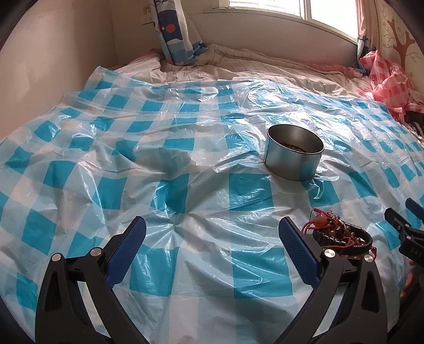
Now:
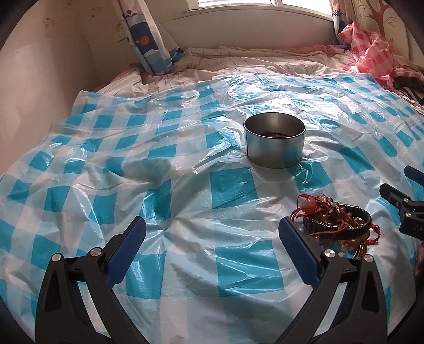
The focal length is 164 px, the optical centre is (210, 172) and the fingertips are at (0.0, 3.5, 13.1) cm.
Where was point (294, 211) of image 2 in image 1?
[306, 224]
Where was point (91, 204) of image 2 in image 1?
[95, 185]
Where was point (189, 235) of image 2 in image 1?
[203, 234]
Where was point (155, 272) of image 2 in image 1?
[164, 268]
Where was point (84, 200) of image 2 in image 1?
[88, 179]
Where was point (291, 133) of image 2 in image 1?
[310, 149]
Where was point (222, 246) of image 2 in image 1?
[238, 248]
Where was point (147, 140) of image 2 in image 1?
[163, 129]
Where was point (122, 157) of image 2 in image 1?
[134, 141]
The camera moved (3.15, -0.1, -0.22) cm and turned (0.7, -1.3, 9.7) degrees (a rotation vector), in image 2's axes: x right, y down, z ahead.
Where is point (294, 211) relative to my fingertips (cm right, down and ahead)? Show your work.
In image 1: (306, 224)
Lens distortion: too large to triangulate
Depth by eye ~ 15.3 cm
Right of the camera ~ 8.8 cm
Down from the camera ~ 4.2 cm
Offset = (right, down, depth) - fingertips = (8.8, 4.2, 15.3) - (0.0, 3.5, 13.1) = (8.8, 0.7, 2.2) cm
If I closed now, would that point be between the fingertips? no
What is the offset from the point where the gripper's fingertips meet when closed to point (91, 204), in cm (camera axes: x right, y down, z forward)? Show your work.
In image 1: (95, 185)
Lens distortion: too large to triangulate
Depth by eye ~ 22.1 cm
Right of the camera ~ -20.4 cm
Down from the camera ~ 5.4 cm
Offset = (right, down, depth) - fingertips = (-20.4, 5.4, 22.1) - (0.0, 3.5, 13.1) = (-20.4, 1.9, 9.0) cm
If I closed now, would that point be between the fingertips? no
